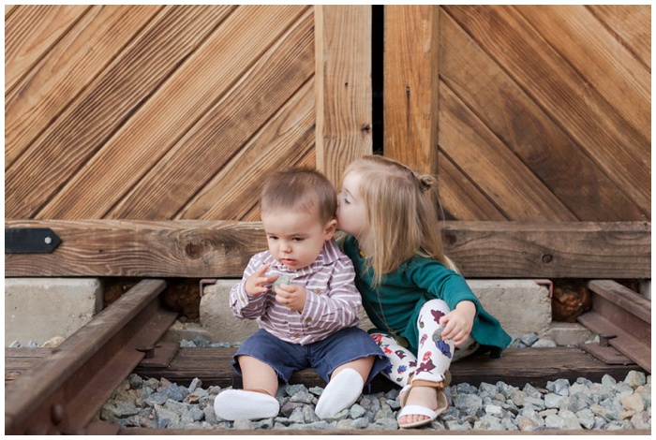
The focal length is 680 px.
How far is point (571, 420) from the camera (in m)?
2.184
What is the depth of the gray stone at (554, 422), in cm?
217.6
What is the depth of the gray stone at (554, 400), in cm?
237.5
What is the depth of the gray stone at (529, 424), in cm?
218.0
